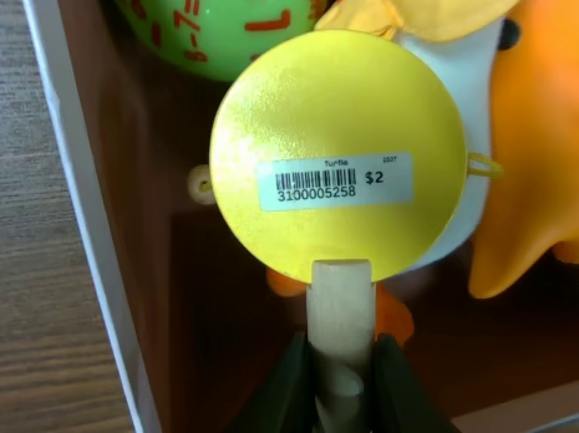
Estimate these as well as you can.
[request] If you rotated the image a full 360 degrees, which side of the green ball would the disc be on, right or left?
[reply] right
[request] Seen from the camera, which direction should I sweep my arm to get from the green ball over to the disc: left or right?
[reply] right
